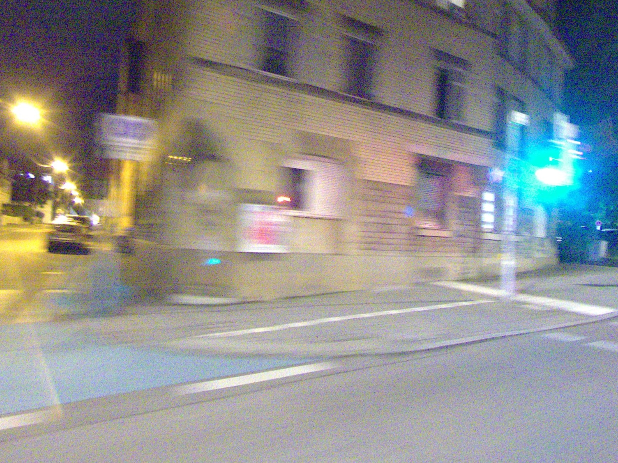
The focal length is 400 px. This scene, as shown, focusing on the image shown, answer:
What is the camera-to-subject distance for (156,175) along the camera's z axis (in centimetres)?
1373

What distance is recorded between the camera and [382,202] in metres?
10.8

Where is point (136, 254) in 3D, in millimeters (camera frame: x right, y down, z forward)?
(-6927, 884, 16623)

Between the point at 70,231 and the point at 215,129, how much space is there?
632 inches

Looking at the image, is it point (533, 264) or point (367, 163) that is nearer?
point (367, 163)

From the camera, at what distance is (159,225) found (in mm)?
11813

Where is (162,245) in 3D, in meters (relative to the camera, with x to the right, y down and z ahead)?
(-3.70, 0.34, 10.48)

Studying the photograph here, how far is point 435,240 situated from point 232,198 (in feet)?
21.6

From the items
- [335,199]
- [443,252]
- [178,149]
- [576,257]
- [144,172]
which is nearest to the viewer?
[178,149]

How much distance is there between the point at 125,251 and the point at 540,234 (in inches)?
799

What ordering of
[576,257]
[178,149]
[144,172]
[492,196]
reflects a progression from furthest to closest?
[576,257], [144,172], [492,196], [178,149]

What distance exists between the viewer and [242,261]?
9025mm

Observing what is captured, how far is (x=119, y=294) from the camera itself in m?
9.53

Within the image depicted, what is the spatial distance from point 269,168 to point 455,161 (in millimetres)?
6564

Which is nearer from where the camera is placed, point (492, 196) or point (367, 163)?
point (367, 163)

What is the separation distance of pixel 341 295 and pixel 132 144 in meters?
5.36

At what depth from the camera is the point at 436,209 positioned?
1269 centimetres

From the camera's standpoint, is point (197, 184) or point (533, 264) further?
point (533, 264)

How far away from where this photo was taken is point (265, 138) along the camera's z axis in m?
9.25

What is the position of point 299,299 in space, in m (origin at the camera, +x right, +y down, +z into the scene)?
(-0.21, 1.45, 9.11)

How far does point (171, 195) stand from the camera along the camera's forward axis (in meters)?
10.0

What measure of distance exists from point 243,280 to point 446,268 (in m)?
6.79

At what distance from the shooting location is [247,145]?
9.10 meters
